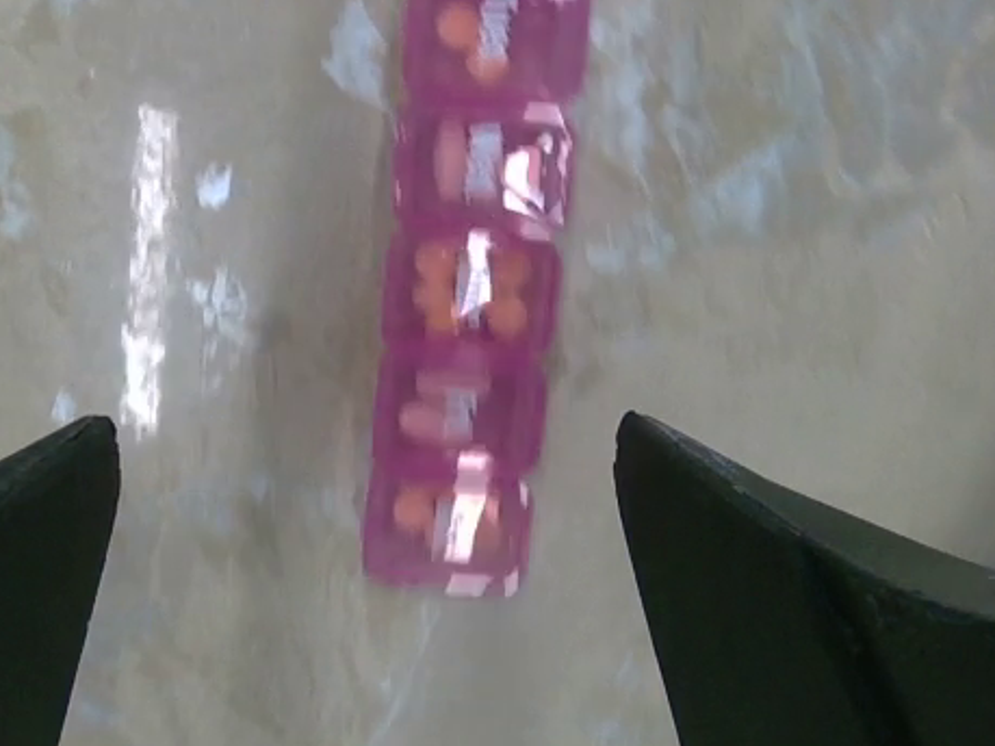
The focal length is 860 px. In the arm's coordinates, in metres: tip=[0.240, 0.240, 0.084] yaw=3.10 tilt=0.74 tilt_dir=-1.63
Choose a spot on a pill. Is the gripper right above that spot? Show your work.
Pill: pixel (458, 24)
Going straight down, the gripper lands at: (363, 366)
Error right in the image ≈ 0.022 m
Error up in the image ≈ 0.080 m
Image right, in the arm's axes = (cos(yaw), sin(yaw)) = (cos(3.10), sin(3.10)) = (-0.999, 0.042)
Image up, in the arm's axes = (-sin(yaw), cos(yaw)) = (-0.042, -0.999)
Move = error right · image right + error up · image up = 0.022 · (-0.999, 0.042) + 0.080 · (-0.042, -0.999) = (-0.025, -0.079) m
Target = tip + move = (0.240, 0.240) + (-0.025, -0.079) = (0.215, 0.161) m
Distance to move = √((-0.025)² + (-0.079)²) = 0.083 m
Lined up (within 0.02 m)? 0.083 ≥ 0.02, so no
